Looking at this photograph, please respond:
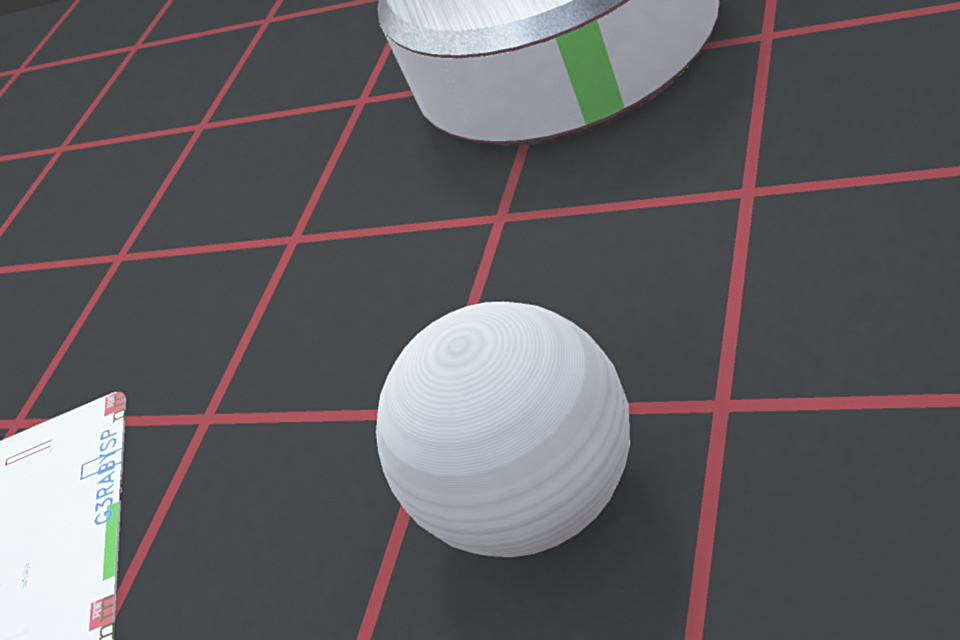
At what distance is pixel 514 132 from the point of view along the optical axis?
0.887ft

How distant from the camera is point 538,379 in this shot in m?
0.168

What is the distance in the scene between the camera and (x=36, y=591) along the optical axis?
229 millimetres

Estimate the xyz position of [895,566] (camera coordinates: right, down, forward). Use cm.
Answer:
(6.4, 3.8, 16.9)

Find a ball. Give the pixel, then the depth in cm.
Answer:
(503,429), 16.6 cm

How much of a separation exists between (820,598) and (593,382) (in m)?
0.048

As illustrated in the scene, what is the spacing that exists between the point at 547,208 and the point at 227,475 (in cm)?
9.4

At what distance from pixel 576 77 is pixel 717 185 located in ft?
0.141

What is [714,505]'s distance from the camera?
0.188 meters

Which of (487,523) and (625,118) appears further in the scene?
(625,118)

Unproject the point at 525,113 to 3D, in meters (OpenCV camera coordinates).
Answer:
(0.011, -0.050, 0.265)

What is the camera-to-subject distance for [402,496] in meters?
0.178

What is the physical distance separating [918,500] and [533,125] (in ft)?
0.434

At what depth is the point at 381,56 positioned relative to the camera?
1.103 ft

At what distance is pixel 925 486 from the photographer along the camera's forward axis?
17.6cm

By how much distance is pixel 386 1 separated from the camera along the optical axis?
0.281 metres

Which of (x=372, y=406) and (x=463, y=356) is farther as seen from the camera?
(x=372, y=406)

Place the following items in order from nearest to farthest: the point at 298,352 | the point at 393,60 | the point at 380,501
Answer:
1. the point at 380,501
2. the point at 298,352
3. the point at 393,60
